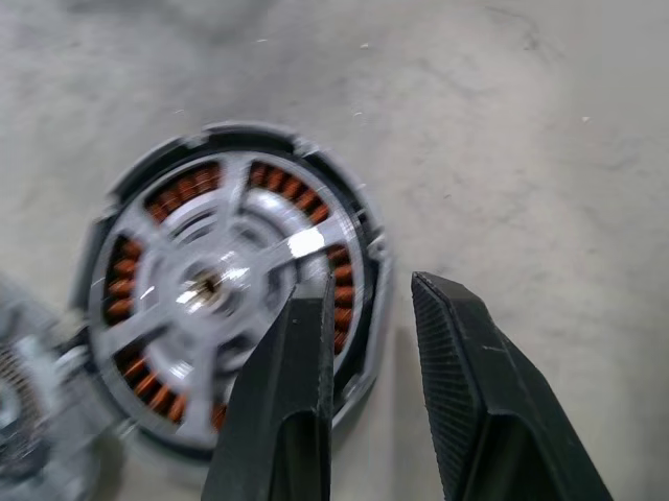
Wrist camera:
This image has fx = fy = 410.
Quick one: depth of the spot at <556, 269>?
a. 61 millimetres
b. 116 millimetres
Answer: b
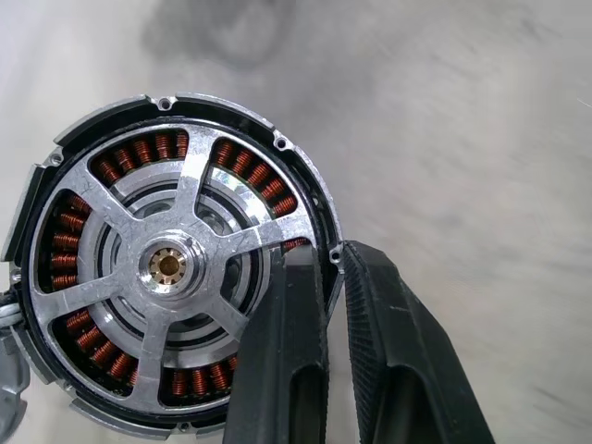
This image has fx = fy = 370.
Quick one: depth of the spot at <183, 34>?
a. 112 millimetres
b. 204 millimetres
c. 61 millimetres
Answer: b
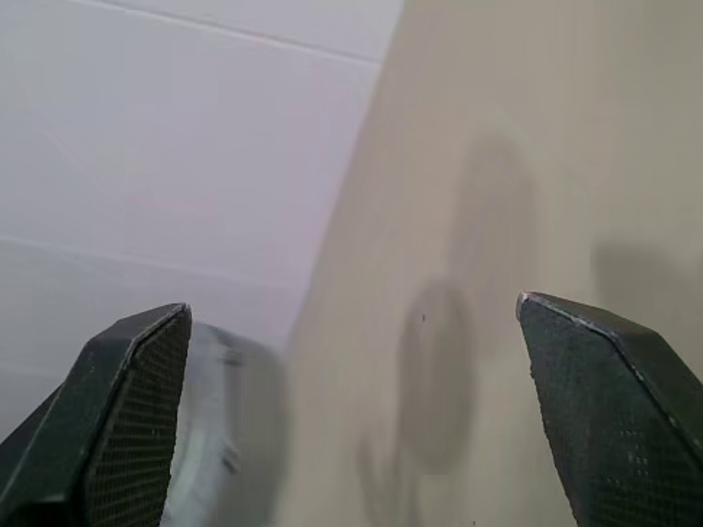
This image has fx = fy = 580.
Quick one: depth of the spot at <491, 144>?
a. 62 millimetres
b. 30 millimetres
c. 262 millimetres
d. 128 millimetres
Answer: c
